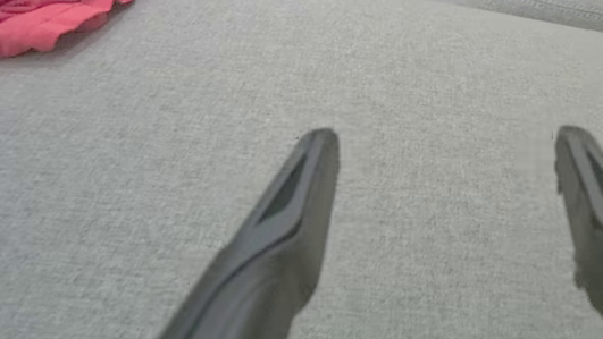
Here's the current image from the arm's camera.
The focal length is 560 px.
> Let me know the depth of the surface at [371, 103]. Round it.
30cm
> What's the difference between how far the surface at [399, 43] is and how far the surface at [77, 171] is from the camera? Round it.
10cm
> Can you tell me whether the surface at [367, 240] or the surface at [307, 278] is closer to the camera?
The surface at [307, 278]
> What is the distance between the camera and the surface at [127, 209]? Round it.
24cm
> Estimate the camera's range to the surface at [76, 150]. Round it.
26cm
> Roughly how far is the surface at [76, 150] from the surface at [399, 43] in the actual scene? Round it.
19cm
